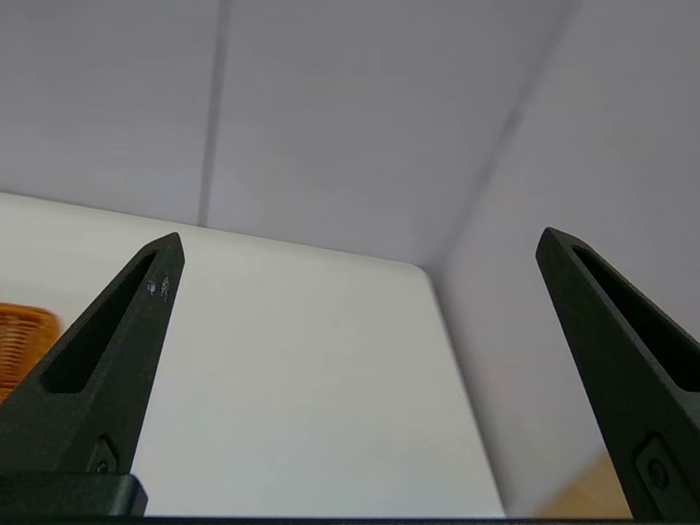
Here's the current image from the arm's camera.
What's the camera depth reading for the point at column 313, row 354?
55.6 cm
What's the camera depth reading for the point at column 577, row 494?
44.6 cm
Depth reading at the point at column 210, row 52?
54.6 cm
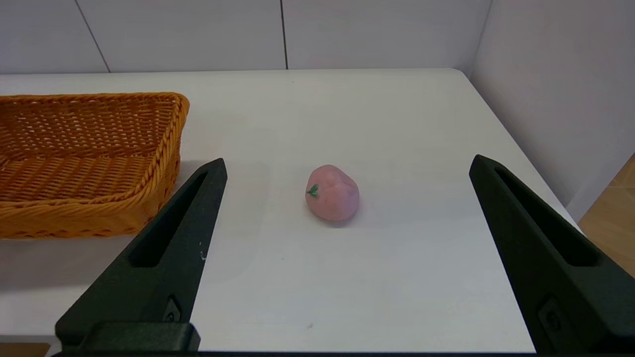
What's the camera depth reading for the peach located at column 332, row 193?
30.8 cm
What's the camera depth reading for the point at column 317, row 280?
28.6 cm
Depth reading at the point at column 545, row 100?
43.4 cm
